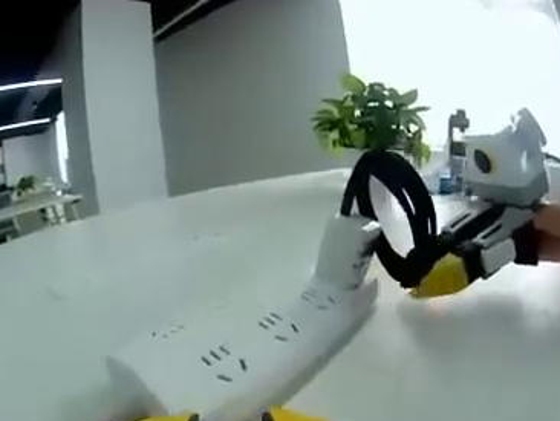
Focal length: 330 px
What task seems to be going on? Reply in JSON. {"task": "plugging in or unplugging a charger at a power strip"}
So how far away from us is pixel column 221, row 40 in this picture, in m? A rough figure will do. Tell me briefly. 2.8m.
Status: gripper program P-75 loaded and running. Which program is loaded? The loaded program is P-75.
Camera-wise, pixel column 11, row 88 or the white power strip near column 247, row 345, which is closer? Answer in a sentence. Pretty sure it's the white power strip near column 247, row 345.
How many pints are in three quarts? There are six pints in three quarts.
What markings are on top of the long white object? Dark socket slots
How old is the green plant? The photo can't show how old the plant is.
